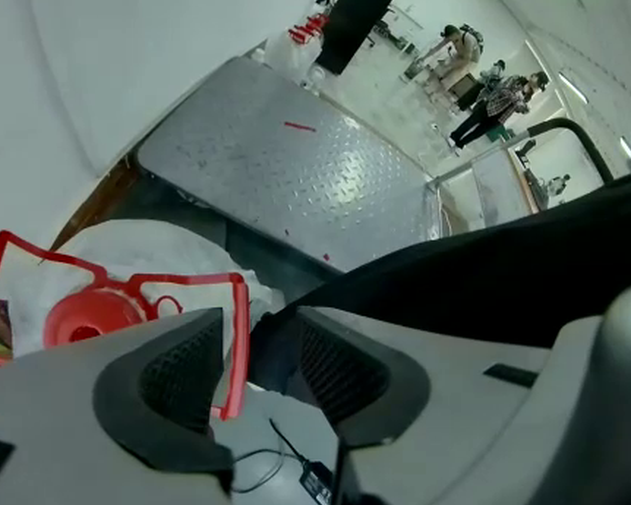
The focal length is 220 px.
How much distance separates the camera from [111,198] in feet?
1.419

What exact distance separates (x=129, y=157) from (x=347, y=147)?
0.729 meters

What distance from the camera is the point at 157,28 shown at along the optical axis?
22.8cm

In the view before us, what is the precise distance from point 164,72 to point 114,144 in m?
0.229

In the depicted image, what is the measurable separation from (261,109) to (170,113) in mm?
295

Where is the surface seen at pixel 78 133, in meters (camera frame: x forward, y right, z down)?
(0.226, -0.444, -0.208)

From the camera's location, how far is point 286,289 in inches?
28.91

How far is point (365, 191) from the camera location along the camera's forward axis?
75.3cm

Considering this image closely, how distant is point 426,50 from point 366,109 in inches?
173.01

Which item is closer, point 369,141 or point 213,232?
point 213,232

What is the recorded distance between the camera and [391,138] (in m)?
1.967

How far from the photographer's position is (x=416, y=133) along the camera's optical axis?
2.341 metres

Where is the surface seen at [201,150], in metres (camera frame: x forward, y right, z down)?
(0.478, -0.291, -0.262)

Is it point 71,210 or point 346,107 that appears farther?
point 346,107

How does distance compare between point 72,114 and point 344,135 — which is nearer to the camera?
point 72,114

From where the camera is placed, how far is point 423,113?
277.4 cm

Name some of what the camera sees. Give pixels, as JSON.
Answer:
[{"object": "red cap", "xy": [87, 316]}, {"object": "red carrying handle", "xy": [98, 271]}]

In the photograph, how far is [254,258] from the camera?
692 mm
